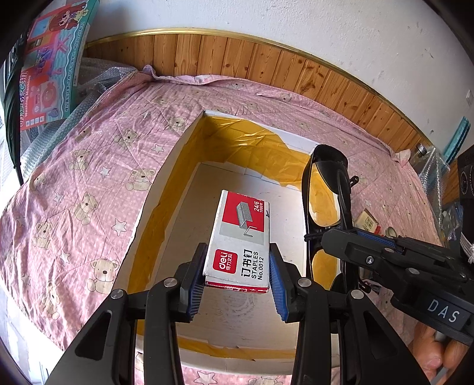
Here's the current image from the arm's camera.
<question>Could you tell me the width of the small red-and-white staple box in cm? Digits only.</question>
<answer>3.7</answer>
